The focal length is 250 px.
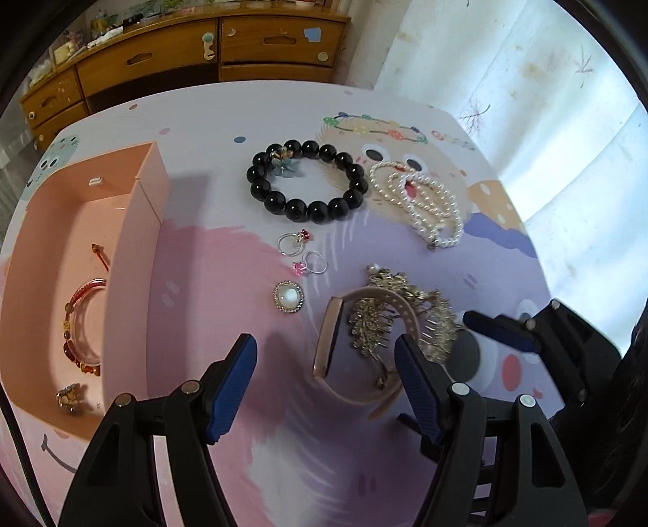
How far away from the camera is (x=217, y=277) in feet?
0.48

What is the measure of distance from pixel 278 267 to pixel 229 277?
32 mm

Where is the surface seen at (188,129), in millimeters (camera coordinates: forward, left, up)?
(194, 136, 148)

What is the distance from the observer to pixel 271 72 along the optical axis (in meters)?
0.54

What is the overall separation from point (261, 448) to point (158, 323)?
0.10m

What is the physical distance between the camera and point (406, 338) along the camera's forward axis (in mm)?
105

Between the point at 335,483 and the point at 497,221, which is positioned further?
the point at 497,221

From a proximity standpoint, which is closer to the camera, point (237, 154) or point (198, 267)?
point (198, 267)

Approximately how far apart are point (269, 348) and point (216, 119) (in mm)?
228

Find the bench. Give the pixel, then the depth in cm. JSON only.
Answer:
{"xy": [227, 122], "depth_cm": 20.5}

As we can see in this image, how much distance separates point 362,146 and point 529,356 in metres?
0.27

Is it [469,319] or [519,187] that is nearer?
[469,319]

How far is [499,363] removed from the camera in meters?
0.16

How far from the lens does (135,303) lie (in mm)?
112

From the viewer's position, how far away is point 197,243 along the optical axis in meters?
0.15

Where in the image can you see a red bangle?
[79, 320]

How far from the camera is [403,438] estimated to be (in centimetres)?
12.8

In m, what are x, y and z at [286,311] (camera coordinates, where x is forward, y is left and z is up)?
(0.147, 0.022, -0.022)

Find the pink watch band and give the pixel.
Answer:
[330,345]

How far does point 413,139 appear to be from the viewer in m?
0.25

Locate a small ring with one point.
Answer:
(69, 395)
